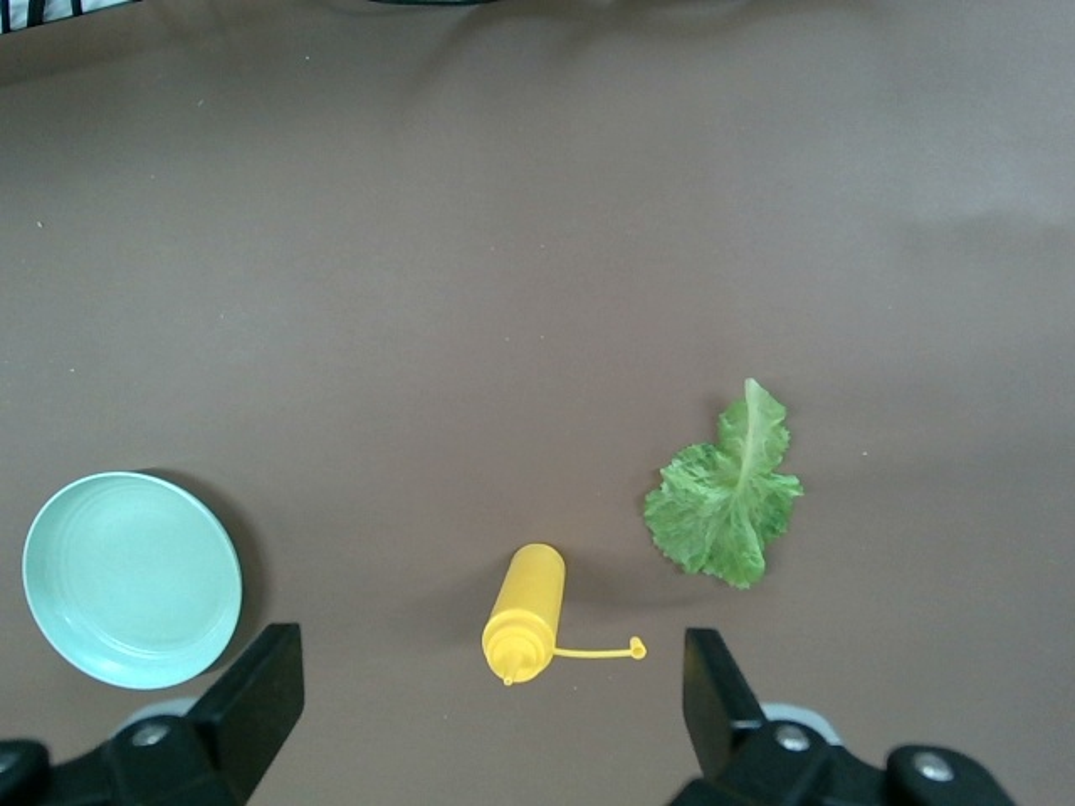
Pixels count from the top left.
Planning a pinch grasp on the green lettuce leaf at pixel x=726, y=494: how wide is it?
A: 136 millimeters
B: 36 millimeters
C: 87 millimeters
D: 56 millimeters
A
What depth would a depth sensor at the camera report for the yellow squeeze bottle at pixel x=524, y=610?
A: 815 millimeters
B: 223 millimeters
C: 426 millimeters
C
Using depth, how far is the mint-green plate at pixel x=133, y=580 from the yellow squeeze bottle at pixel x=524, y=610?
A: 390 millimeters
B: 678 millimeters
A
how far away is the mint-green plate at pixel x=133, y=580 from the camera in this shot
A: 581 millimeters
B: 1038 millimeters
A
